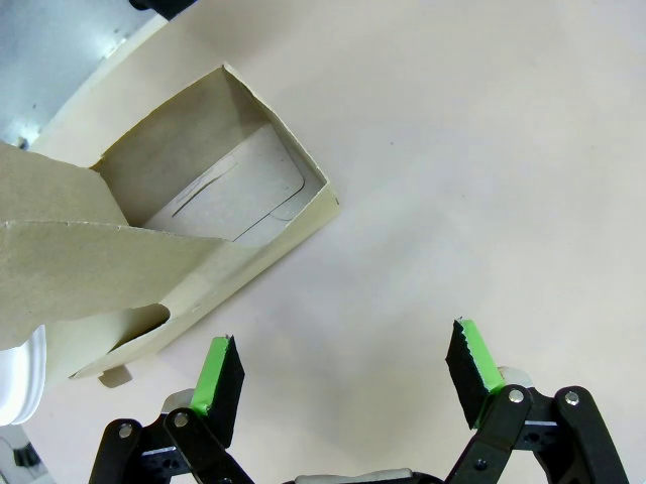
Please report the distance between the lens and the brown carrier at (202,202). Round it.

about 25 cm

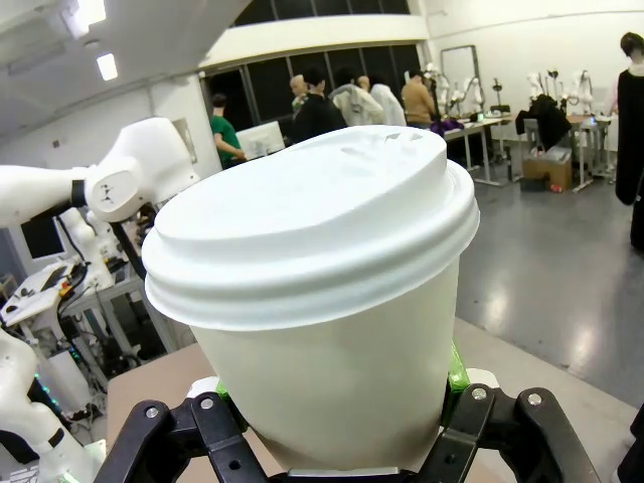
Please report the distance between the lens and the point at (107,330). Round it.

about 219 cm

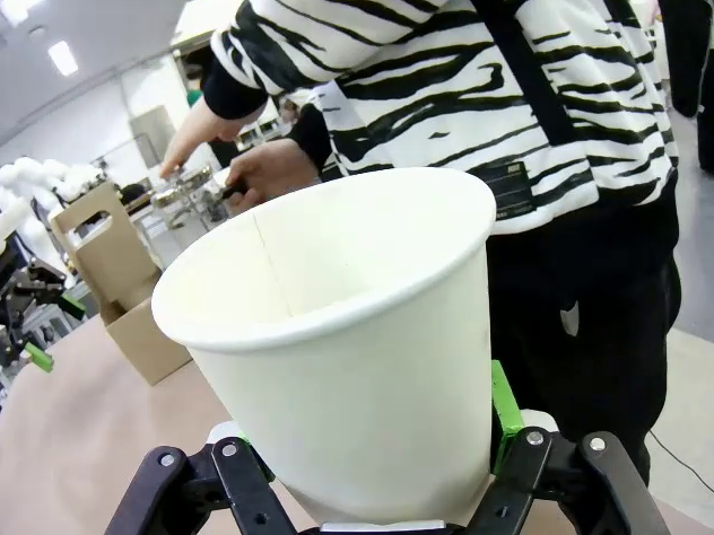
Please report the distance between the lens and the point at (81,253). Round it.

about 42 cm

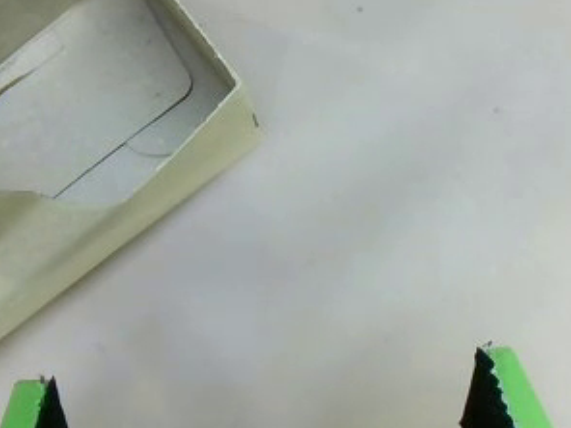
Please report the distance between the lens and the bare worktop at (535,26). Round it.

about 24 cm

